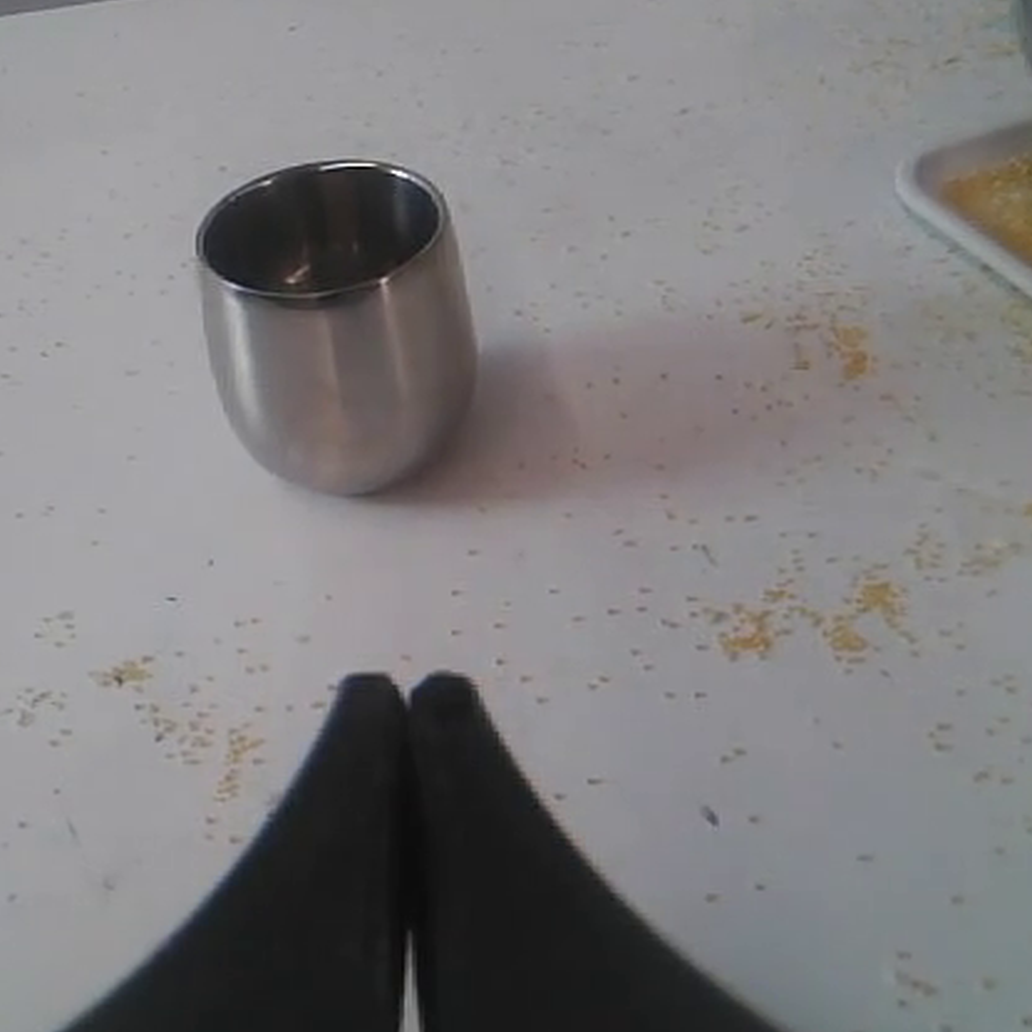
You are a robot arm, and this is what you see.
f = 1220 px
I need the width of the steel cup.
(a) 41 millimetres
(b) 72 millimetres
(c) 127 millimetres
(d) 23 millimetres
(b)
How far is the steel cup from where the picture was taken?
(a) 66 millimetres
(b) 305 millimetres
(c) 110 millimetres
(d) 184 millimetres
(b)
